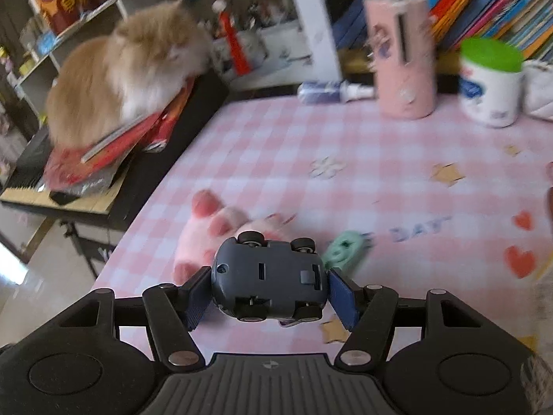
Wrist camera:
Q: The toy car at [270, 276] — depth? Tell me briefly.
A: 4.8 in from the camera.
Q: Check the length of the toy car at [270, 276]. Tell me briefly.
A: around 2.0 in
Q: Distance between the toy car at [270, 276] and the checked table at [397, 147] please
Tell me briefly.
A: That's roughly 10.8 in.
Q: How far away from the viewer does the checked table at [397, 147] sit? Tell me briefly.
A: I'd estimate 12.7 in.
